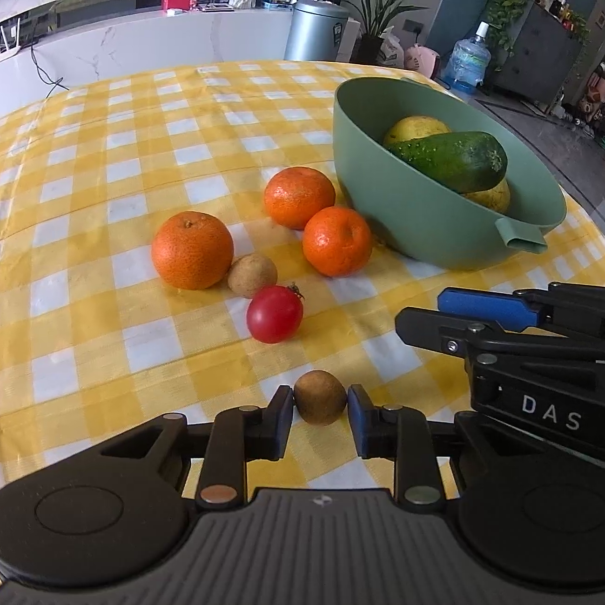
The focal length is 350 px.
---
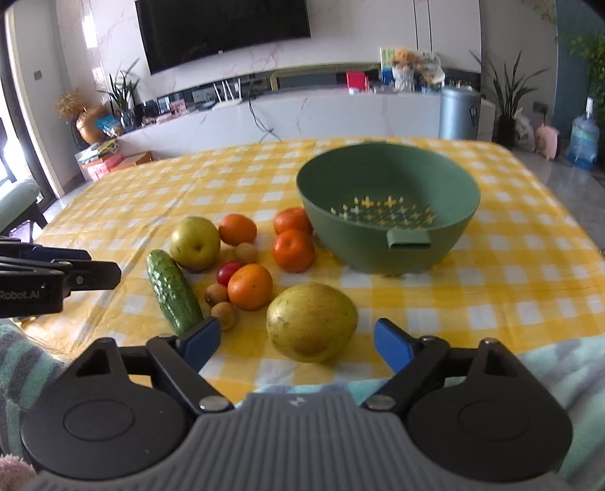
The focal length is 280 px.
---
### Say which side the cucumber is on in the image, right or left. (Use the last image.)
left

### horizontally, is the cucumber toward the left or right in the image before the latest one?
right

